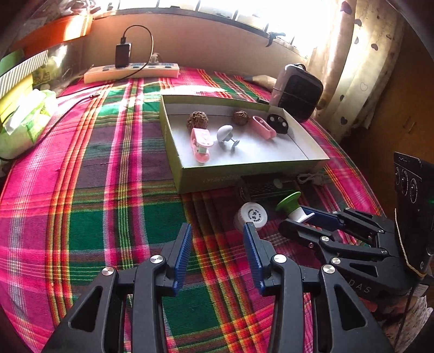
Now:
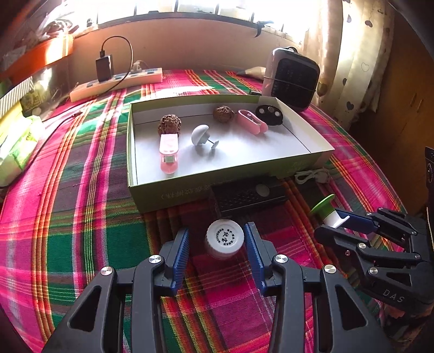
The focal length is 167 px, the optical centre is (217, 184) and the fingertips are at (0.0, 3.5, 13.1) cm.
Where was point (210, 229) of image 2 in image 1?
[243, 209]
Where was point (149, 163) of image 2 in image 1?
[181, 151]
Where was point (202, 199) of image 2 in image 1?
[229, 187]
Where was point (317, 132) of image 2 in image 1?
[315, 143]
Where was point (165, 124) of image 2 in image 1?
[195, 119]
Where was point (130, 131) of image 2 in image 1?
[166, 120]
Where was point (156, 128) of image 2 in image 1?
[184, 121]
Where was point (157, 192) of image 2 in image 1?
[202, 176]
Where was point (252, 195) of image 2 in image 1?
[271, 186]
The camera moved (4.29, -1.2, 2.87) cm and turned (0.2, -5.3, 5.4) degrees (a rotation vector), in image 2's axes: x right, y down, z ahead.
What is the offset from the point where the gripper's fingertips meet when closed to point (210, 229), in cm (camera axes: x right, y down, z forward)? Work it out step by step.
Match in image 1: (243, 209)
Lens distortion: small
Without the rotation = (243, 209) rotated by (-0.2, 5.3, -5.4) degrees = (261, 207)
Parallax in x = 261 − 210 = 51 px
Pixels from centre = 261 − 217 = 44 px
Depth = (focal length × move right − pixels from centre × move ahead) / parallax = (167 × 4.29 − 44 × 2.87) / 51 = (716.43 − 126.28) / 51 = 590.15 / 51 = 11.6 cm
Right of the camera = (x − centre x) × depth / focal length = (210 − 217) × 11.6 / 167 = -0.5 cm
Down from the camera = (y − centre y) × depth / focal length = (229 − 184) × 11.6 / 167 = 3.1 cm
Offset = (right, down, depth) − fingertips = (-0.5, 3.1, 11.6) − (0.0, 3.5, 13.1) = (-0.5, -0.4, -1.5) cm
Is that point where the fingertips would close? yes
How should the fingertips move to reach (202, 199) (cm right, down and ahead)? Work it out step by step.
Match in image 1: (229, 187)
Lens distortion: small
Without the rotation = (229, 187) rotated by (-0.2, 5.3, -5.4) degrees = (245, 186)
Parallax in x = 245 − 202 = 43 px
Pixels from centre = 245 − 217 = 28 px
Depth = (focal length × move right − pixels from centre × move ahead) / parallax = (167 × 4.29 − 28 × 2.87) / 43 = (716.43 − 80.36) / 43 = 636.07 / 43 = 14.8 cm
Right of the camera = (x − centre x) × depth / focal length = (202 − 217) × 14.8 / 167 = -1.3 cm
Down from the camera = (y − centre y) × depth / focal length = (199 − 184) × 14.8 / 167 = 1.3 cm
Offset = (right, down, depth) − fingertips = (-1.3, 1.3, 14.8) − (0.0, 3.5, 13.1) = (-1.3, -2.2, 1.7) cm
Is that point where the fingertips would close? no
